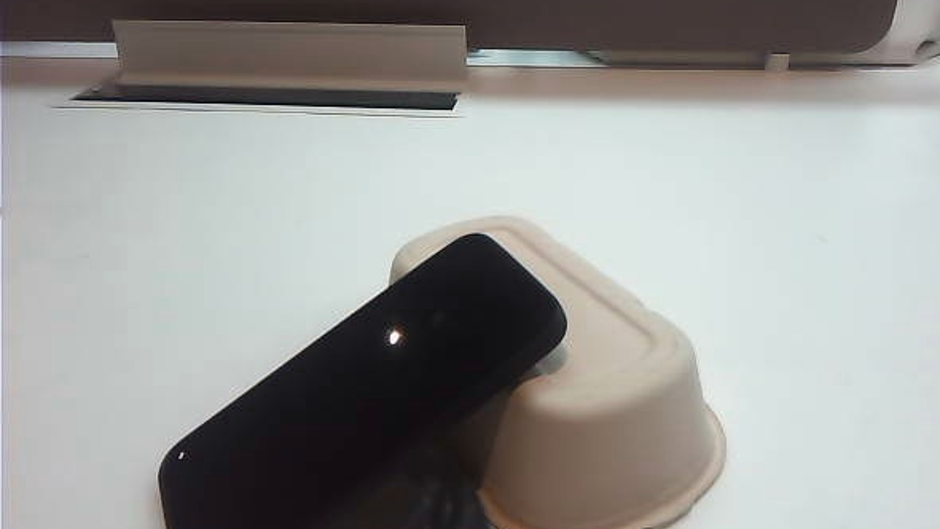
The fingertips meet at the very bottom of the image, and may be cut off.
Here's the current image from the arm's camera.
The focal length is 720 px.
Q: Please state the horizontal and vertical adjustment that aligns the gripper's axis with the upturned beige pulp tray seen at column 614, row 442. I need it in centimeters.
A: 4.1cm right, then 12.2cm down.
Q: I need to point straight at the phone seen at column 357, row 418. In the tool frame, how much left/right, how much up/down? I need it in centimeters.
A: 5.4cm left, then 12.0cm down.
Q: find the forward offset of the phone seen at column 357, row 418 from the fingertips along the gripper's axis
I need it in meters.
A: ~0.131m.
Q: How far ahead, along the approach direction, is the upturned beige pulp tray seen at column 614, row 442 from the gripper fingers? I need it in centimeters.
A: ~12.3cm.
